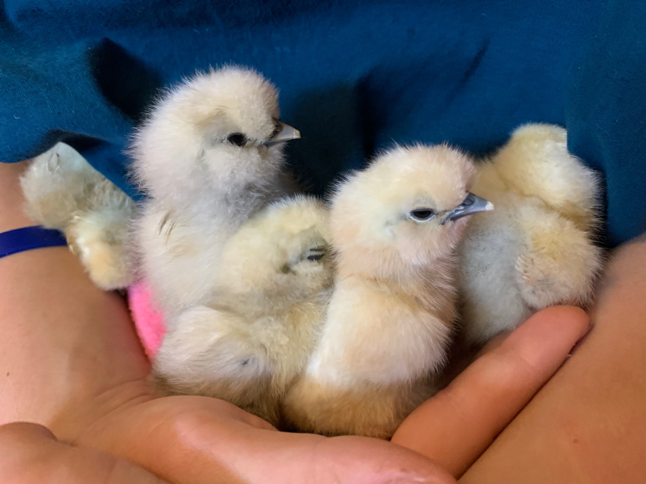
Question: So how far away from us is the cream colored chick @ (387, 292) in this picture?
Answer: 14.4 centimeters.

